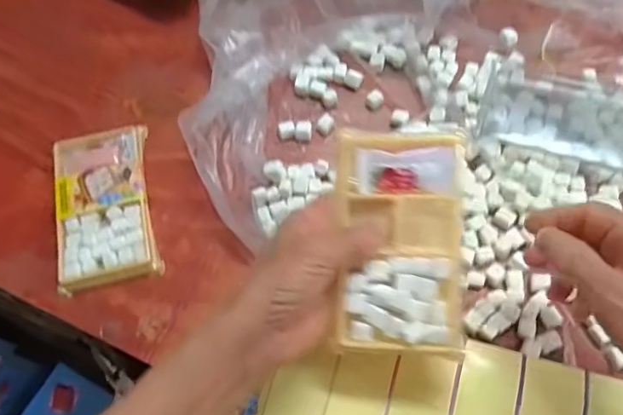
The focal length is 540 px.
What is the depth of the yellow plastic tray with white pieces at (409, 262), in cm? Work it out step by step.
Endpoints: (401, 133), (401, 352)
Physical size ≈ 13.3 cm
Apparent size = 352 - 133 = 219 px
Distance = focal length × physical size / apparent size = 540 × 13.3 / 219 = 32.8 cm
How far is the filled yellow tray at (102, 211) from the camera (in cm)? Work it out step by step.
Endpoints: (108, 130), (108, 283)
Physical size ≈ 12.1 cm
Apparent size = 283 - 130 = 153 px
Distance = focal length × physical size / apparent size = 540 × 12.1 / 153 = 42.7 cm
